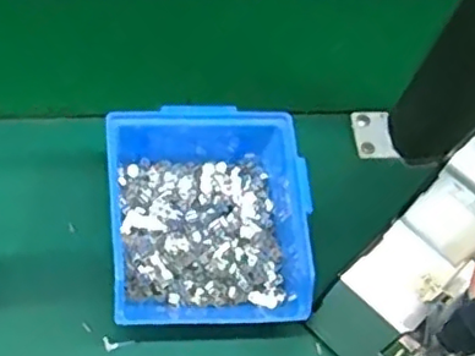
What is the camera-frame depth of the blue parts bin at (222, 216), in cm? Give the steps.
Edge pixels: (209, 107), (209, 326)
True span across the view: about 14.1 cm
Span in pixels = 326 - 107 = 219 px
Focal length: about 720 px
Depth = focal length * true span / span in pixels = 720 * 14.1 / 219 = 46.4 cm
